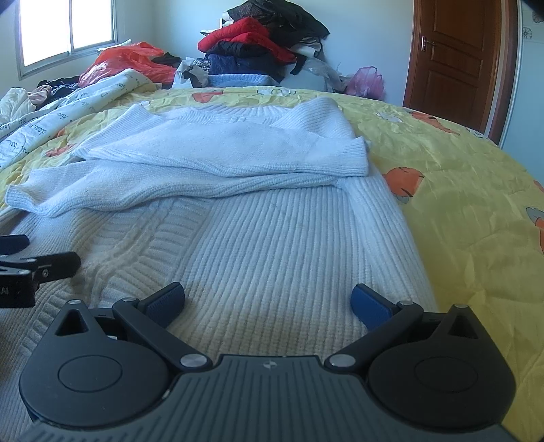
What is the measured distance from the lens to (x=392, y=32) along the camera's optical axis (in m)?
1.451

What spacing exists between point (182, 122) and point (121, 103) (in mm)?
390

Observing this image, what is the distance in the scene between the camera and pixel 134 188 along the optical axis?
0.685 ft

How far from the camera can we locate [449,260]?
0.544 feet

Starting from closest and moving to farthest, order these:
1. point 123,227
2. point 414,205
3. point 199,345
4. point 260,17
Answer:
1. point 199,345
2. point 123,227
3. point 414,205
4. point 260,17

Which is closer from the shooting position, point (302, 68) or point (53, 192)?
point (53, 192)

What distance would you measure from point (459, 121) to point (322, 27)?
57.91 inches

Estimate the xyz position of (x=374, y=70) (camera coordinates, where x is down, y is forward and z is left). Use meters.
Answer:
(-1.191, 1.530, -0.794)

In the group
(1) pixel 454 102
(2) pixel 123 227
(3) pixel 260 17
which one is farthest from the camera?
(1) pixel 454 102

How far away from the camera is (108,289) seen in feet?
0.439

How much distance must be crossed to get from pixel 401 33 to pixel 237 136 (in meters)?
2.224

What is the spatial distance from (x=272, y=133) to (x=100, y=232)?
21.9 cm

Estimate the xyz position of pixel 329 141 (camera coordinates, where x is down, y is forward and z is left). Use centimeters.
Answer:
(-9.6, 26.5, -6.6)

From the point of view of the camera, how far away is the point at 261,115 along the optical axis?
1.289 feet

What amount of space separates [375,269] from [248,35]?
1.691m

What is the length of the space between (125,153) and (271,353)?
0.861 ft

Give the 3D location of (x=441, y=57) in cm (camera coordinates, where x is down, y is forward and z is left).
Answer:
(-143.8, 138.5, -144.6)

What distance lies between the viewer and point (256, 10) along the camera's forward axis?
128.8 centimetres

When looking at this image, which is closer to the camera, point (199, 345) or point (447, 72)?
point (199, 345)

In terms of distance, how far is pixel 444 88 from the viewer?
1548 millimetres

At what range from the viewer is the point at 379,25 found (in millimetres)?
1454

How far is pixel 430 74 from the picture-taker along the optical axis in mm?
1529

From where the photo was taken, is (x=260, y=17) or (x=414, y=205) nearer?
(x=414, y=205)
